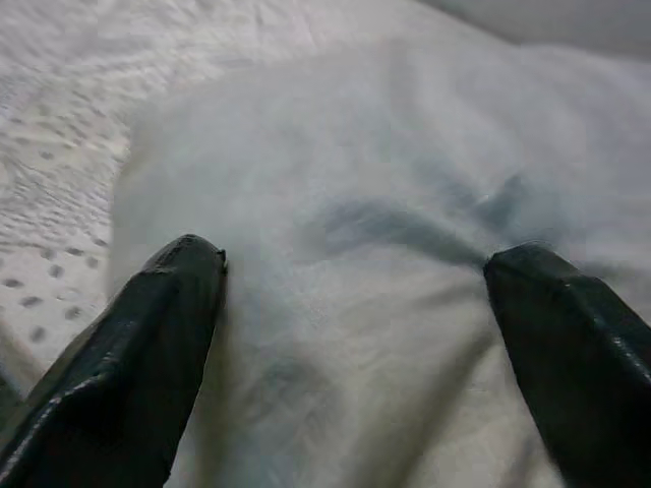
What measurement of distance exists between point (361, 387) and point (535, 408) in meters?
0.034

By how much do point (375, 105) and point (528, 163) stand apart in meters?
0.048

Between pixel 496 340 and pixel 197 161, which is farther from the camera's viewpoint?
pixel 197 161

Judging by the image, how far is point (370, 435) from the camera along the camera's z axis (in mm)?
74

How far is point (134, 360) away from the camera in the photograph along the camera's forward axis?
0.201 feet

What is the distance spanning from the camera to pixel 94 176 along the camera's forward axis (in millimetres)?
302

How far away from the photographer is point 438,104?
0.409ft

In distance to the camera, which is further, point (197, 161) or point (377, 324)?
point (197, 161)

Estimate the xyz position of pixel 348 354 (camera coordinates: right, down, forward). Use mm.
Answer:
(5, 22, 83)

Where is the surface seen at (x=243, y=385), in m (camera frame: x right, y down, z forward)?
(-0.017, 0.029, 0.085)

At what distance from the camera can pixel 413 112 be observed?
0.402 ft

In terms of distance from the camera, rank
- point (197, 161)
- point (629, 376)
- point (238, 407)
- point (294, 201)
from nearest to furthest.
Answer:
1. point (629, 376)
2. point (238, 407)
3. point (294, 201)
4. point (197, 161)

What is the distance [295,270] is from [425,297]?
3.0 centimetres

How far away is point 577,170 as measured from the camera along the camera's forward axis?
11.1 centimetres

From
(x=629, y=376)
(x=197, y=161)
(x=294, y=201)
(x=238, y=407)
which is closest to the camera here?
(x=629, y=376)

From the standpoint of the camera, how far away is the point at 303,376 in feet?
0.272

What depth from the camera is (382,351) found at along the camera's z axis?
83mm

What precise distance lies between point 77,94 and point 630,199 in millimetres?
420

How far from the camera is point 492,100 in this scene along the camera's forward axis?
5.10 inches

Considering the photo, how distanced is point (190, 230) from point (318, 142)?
44 mm

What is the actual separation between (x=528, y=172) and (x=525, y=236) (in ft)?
0.061

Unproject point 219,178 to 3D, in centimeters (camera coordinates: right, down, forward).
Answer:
(-3.1, -1.9, 12.1)

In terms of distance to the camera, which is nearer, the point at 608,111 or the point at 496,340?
the point at 496,340
